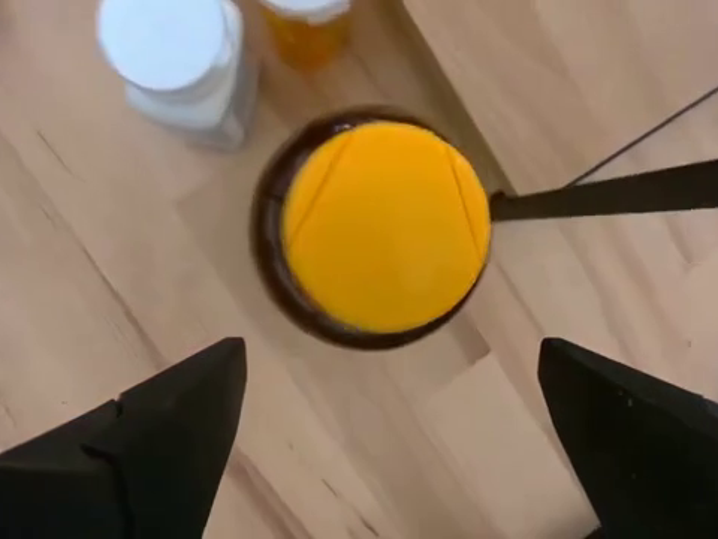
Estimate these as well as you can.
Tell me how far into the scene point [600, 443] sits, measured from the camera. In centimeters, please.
8.5 cm

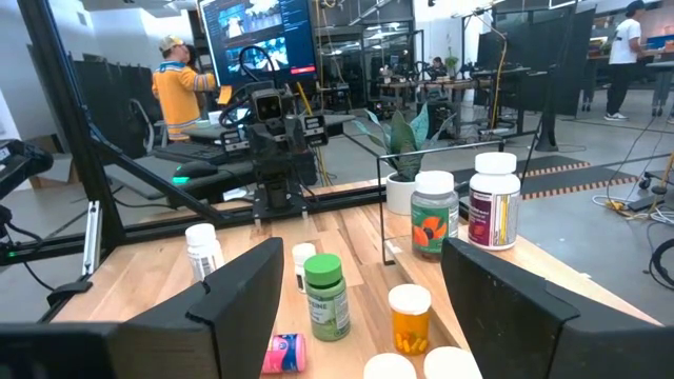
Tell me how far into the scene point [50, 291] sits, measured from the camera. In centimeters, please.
59.6 cm

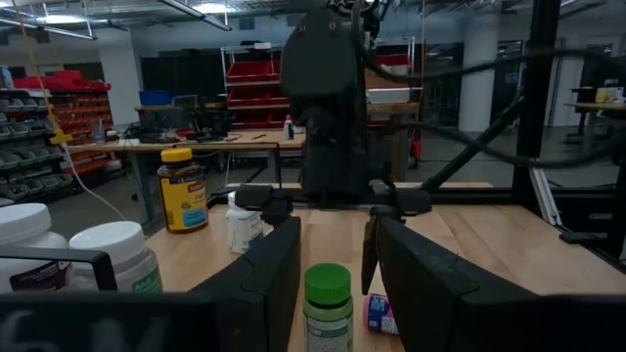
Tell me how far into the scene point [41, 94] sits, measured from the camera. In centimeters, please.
353.1 cm

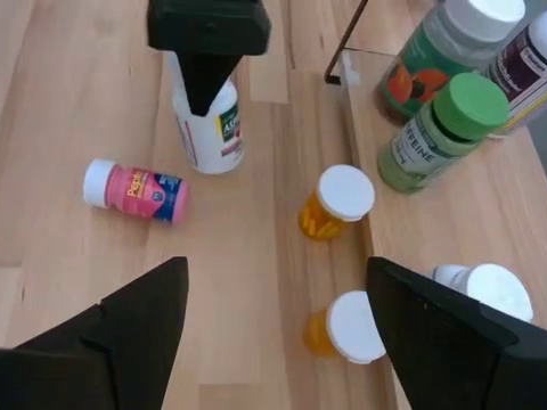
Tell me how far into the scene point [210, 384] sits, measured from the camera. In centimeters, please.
26.6 cm

